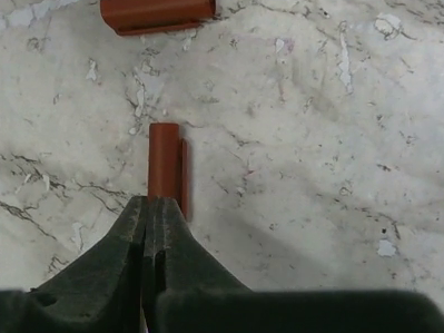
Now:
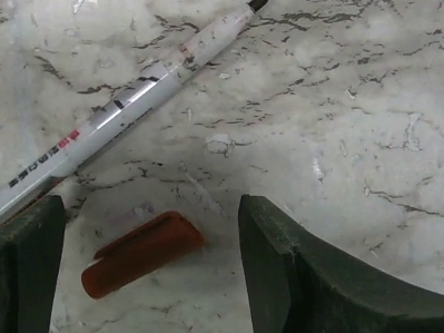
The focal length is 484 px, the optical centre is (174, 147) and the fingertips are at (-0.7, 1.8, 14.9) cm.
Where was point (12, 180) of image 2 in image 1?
out of view
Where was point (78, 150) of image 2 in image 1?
out of view
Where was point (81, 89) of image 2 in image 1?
out of view
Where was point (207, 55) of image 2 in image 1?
out of view
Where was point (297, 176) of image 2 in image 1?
[436, 93]
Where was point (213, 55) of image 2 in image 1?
out of view
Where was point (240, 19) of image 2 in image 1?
out of view
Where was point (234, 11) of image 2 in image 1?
out of view
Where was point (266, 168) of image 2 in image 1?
[413, 69]
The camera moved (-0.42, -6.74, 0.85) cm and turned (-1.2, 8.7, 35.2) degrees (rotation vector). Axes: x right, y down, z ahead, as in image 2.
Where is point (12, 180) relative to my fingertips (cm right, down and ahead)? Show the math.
Match in image 1: out of view, so can't triangulate
Depth by eye ≈ 15.4 cm
Right of the camera = (x - centre x) × depth / focal length = (12 - 174) × 15.4 / 484 = -5.2 cm
Down from the camera = (y - centre y) × depth / focal length = (180 - 147) × 15.4 / 484 = 1.1 cm
Offset = (right, down, depth) - fingertips = (-5.2, 1.1, 15.4) - (-0.7, 1.8, 14.9) = (-4.5, -0.7, 0.5) cm
Between the fingers? maybe
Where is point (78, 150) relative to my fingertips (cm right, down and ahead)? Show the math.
Match in image 1: out of view, so can't triangulate
Depth by eye ≈ 14.7 cm
Right of the camera = (x - centre x) × depth / focal length = (78 - 174) × 14.7 / 484 = -2.9 cm
Down from the camera = (y - centre y) × depth / focal length = (150 - 147) × 14.7 / 484 = 0.1 cm
Offset = (right, down, depth) - fingertips = (-2.9, 0.1, 14.7) - (-0.7, 1.8, 14.9) = (-2.2, -1.7, -0.2) cm
Between the fingers? maybe
